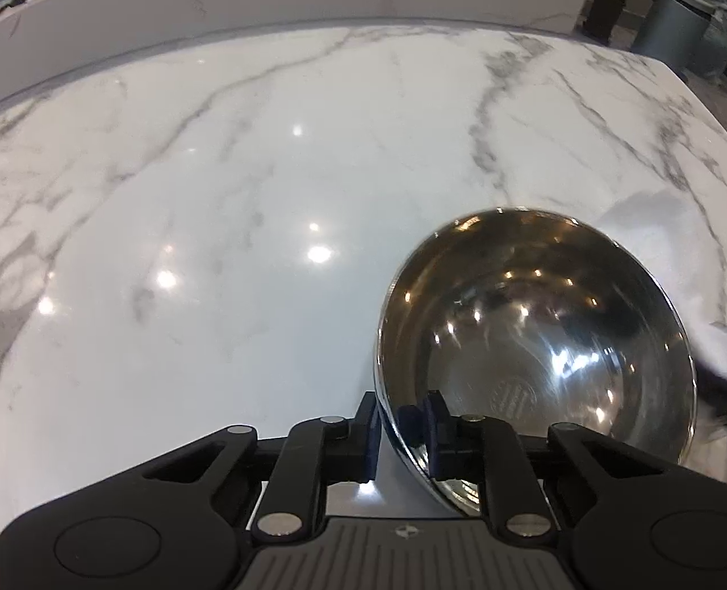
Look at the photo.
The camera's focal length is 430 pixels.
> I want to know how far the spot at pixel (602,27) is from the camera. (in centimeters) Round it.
126
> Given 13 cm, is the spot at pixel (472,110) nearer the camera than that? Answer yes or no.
No.
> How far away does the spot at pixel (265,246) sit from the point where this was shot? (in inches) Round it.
9
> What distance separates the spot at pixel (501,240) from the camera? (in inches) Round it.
7
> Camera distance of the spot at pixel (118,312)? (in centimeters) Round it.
21
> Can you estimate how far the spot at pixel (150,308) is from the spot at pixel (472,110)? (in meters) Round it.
0.27
